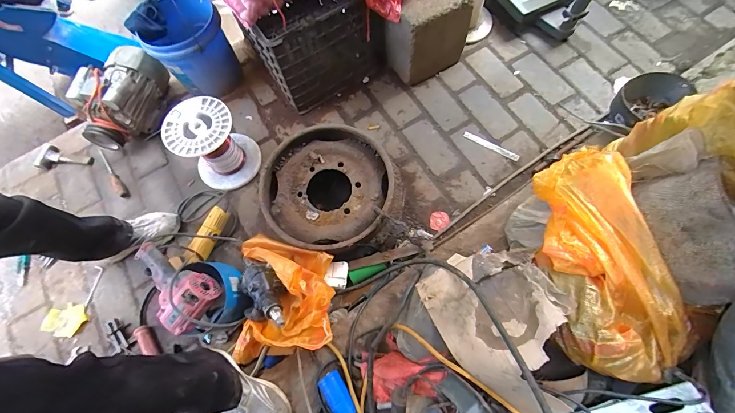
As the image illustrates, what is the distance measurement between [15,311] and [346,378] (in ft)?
3.721

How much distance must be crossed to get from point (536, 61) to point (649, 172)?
2.479 feet

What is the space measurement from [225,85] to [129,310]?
35.12 inches

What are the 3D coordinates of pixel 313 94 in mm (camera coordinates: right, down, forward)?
(-204, -422, 1261)

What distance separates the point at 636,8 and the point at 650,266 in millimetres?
1254

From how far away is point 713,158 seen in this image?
0.609 metres

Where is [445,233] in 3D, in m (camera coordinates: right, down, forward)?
(0.248, 0.086, 1.060)

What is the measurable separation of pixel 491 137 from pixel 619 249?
2.085ft

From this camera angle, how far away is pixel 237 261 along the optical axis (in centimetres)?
111.6

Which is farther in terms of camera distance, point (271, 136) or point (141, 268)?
point (271, 136)

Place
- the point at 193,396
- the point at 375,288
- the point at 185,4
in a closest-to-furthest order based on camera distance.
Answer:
the point at 193,396, the point at 375,288, the point at 185,4

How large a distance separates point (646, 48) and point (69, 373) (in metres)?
1.892

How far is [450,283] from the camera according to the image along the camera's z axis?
721 millimetres

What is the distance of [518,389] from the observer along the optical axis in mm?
604

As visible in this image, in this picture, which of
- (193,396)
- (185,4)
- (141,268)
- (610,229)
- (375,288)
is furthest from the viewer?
(185,4)

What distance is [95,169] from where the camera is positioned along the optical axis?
127.5 cm

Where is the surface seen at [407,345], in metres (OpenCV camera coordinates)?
(0.086, 0.298, 0.715)

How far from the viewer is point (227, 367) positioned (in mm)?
727

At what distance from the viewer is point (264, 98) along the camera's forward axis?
132.7cm

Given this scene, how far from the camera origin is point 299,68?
119.7 centimetres

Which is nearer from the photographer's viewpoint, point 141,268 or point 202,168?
point 141,268

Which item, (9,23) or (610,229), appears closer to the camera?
(610,229)

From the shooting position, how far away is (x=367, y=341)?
31.81 inches
